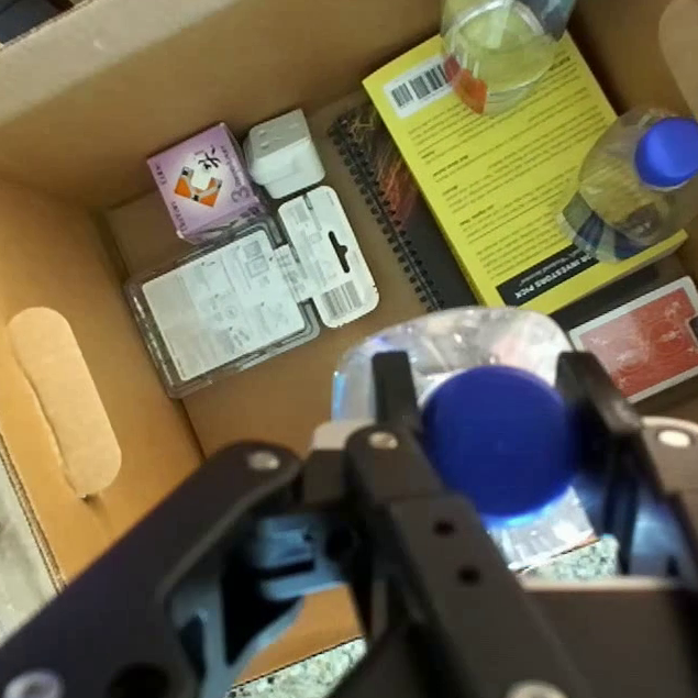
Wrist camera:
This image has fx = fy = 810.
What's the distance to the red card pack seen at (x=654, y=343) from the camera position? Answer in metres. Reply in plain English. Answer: Along the camera's viewing axis, the red card pack seen at (x=654, y=343) is 0.567 m out.
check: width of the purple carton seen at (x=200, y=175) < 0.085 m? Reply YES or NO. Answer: YES
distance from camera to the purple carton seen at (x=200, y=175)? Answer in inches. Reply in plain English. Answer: The distance from the camera to the purple carton seen at (x=200, y=175) is 21.9 in.
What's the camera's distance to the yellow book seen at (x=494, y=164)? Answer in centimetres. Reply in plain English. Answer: Looking through the camera, the yellow book seen at (x=494, y=164) is about 55.9 cm away.
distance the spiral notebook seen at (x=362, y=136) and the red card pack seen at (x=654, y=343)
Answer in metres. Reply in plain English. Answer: Measured point to point, the spiral notebook seen at (x=362, y=136) and the red card pack seen at (x=654, y=343) are 0.258 m apart.
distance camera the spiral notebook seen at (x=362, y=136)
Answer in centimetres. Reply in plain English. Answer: The depth of the spiral notebook seen at (x=362, y=136) is 59.9 cm.
